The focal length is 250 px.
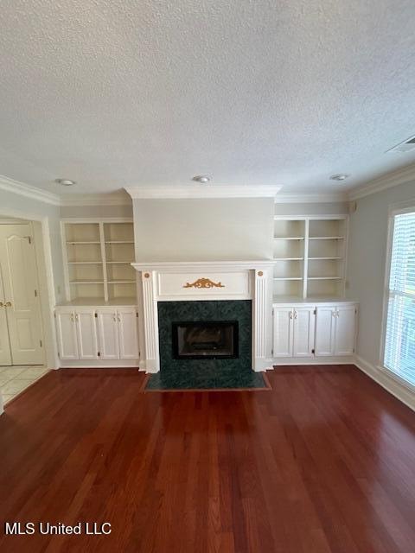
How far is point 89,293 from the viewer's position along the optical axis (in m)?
4.23

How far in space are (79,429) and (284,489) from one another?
6.42 ft

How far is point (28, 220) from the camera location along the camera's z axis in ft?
11.4

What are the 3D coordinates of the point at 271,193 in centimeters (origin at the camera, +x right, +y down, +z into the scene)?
(88, -115, 339)

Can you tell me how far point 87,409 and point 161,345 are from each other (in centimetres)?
116

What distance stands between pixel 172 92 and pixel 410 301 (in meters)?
3.10

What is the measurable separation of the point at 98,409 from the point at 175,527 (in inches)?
63.2

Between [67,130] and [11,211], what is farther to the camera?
[11,211]

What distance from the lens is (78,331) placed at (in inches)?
145

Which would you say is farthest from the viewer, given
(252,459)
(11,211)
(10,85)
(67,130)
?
(11,211)

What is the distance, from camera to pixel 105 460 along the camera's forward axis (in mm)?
2074

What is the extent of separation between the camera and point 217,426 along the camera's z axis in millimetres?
2455

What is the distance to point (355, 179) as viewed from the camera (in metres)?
3.04

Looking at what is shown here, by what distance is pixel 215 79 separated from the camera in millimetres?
1210

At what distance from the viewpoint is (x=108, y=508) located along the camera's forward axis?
1.68 meters

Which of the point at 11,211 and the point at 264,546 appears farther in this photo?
the point at 11,211

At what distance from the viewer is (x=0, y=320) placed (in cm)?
376

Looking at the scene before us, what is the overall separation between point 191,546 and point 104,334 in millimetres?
2750

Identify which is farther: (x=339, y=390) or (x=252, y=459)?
(x=339, y=390)

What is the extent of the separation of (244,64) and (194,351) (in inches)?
130

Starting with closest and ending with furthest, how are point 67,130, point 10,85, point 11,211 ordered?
point 10,85
point 67,130
point 11,211

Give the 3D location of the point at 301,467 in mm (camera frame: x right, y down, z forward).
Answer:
(752, 1536, 1968)

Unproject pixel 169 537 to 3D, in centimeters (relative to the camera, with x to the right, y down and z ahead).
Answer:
(-23, 160, 150)
